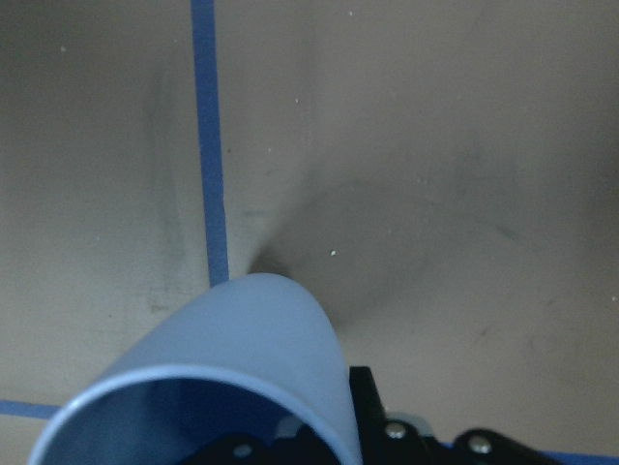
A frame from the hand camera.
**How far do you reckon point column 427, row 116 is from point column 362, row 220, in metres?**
0.051m

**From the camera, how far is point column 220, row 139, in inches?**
7.8in

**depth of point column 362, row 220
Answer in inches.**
7.8in

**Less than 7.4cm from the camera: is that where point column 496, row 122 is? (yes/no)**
no

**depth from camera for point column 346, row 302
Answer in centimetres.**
20.9cm

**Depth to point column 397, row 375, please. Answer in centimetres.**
21.5cm

